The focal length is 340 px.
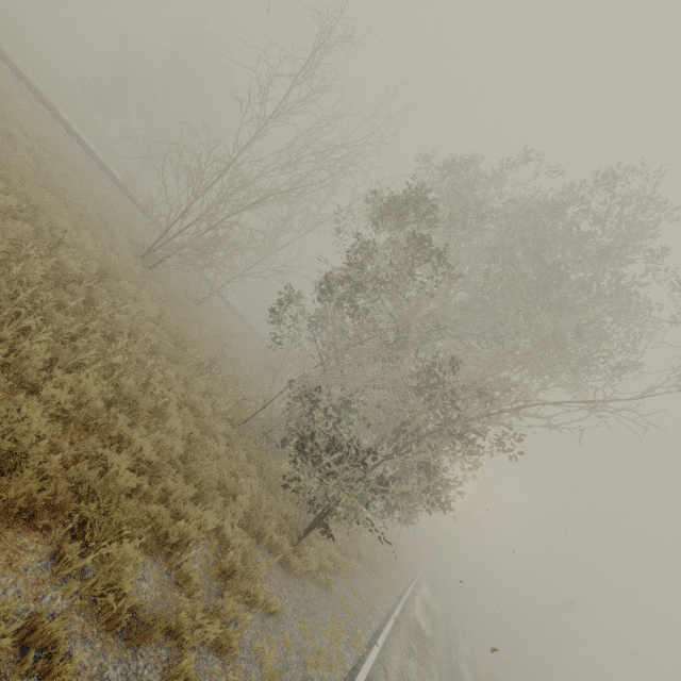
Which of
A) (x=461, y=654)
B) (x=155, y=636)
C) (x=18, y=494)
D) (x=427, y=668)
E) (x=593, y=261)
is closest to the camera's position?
(x=18, y=494)

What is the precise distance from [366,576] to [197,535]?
41.0 feet

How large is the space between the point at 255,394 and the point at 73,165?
46.3 feet

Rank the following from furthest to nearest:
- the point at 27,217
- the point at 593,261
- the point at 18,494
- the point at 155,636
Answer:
the point at 593,261 → the point at 27,217 → the point at 155,636 → the point at 18,494

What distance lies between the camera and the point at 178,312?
588 inches

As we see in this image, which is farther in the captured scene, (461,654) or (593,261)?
(461,654)

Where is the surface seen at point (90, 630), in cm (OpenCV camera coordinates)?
(-267, 310, 364)

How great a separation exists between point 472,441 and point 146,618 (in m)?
9.22

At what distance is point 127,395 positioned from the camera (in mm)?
6785

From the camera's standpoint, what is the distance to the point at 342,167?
651 inches

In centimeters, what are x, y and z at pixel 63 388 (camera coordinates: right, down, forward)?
(-449, 78, 552)

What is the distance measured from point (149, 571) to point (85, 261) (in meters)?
7.34

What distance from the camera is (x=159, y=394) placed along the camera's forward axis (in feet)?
29.6

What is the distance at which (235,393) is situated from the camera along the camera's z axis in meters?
13.9

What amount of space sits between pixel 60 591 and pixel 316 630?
641cm

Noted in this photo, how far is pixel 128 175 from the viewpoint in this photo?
26.4m

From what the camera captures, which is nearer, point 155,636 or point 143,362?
point 155,636

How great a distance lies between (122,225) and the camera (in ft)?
54.3

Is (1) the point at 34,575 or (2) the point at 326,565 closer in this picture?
(1) the point at 34,575

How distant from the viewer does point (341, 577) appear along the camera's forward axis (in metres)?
12.0

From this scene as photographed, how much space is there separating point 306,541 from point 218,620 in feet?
22.1

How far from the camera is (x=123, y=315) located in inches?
383
